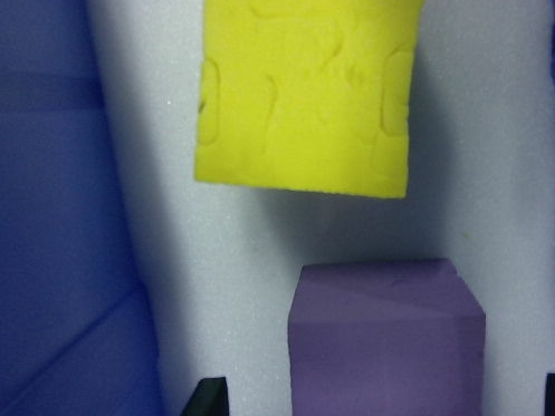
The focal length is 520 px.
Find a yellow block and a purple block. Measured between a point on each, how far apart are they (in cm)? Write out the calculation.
Yellow block: at (306, 75), depth ≈ 13.4 cm
Purple block: at (386, 368), depth ≈ 14.9 cm
Gap in the image plane ≈ 8.4 cm
Depth gap = 14.9 - 13.4 = 1.5 cm
Total distance = √(gap in the image plane² + depth gap²) = √(8.4² + 1.5²) = 8.5 cm
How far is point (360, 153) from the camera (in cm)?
13.7
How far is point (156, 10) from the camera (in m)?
0.19
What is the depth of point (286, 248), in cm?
20.2
